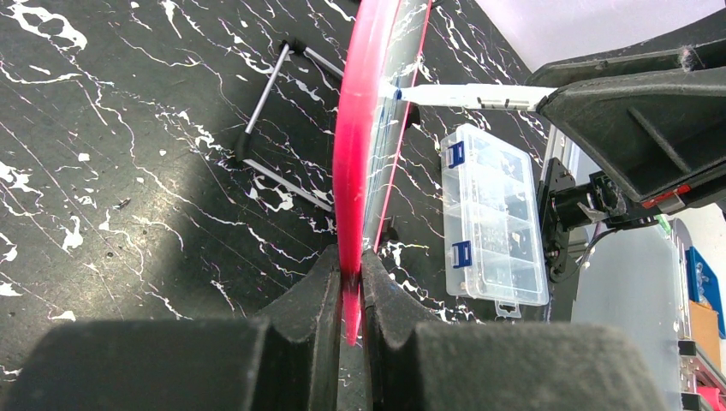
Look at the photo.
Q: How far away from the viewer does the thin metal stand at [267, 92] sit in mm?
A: Approximately 335 mm
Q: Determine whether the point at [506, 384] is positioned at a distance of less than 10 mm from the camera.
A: No
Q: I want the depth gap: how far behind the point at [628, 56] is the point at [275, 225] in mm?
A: Approximately 156 mm
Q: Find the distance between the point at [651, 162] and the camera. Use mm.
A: Approximately 177 mm
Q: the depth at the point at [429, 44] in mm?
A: Approximately 510 mm
